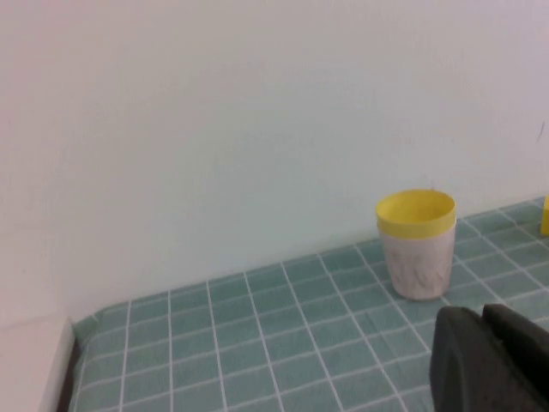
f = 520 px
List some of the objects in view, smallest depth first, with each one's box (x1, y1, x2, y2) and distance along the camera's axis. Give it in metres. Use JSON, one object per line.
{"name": "yellow and white cup", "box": [376, 190, 456, 300], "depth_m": 0.515}
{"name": "yellow object", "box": [376, 190, 455, 239], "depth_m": 0.577}

